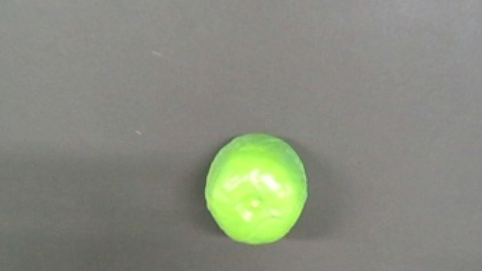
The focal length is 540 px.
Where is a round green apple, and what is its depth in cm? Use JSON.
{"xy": [255, 188], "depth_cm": 34.8}
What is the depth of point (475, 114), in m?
0.42
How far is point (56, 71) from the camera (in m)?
0.41
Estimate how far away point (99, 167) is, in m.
0.43
